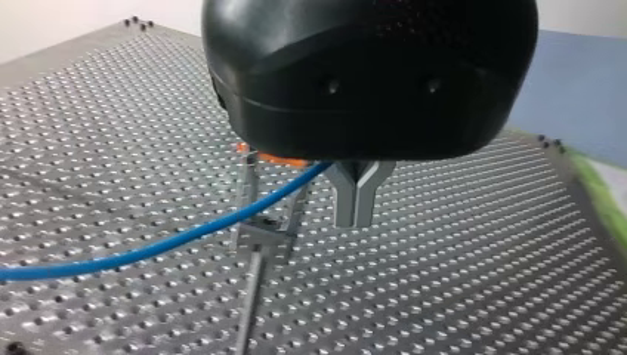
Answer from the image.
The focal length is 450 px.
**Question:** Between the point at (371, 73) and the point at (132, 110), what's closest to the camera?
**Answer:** The closer one is the point at (371, 73).

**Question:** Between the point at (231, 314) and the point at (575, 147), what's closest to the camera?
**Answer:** The closer one is the point at (231, 314).

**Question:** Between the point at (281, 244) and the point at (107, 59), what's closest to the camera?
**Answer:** The closer one is the point at (281, 244).

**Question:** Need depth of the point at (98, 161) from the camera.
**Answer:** It's about 17.6 in away.

